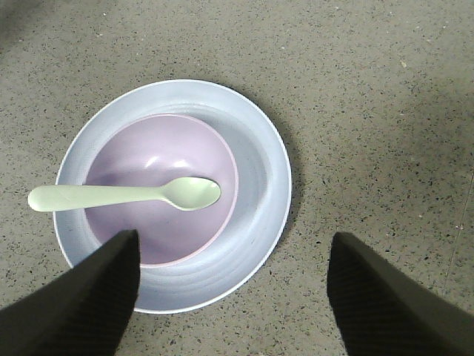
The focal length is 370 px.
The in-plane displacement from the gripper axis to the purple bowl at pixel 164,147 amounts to 6.8 cm to the left and 4.0 cm down.
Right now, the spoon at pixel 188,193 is 22.1 cm from the gripper tips.
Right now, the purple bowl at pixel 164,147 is 24.9 cm from the gripper tips.
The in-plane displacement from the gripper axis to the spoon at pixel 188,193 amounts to 4.2 cm to the left and 7.4 cm down.
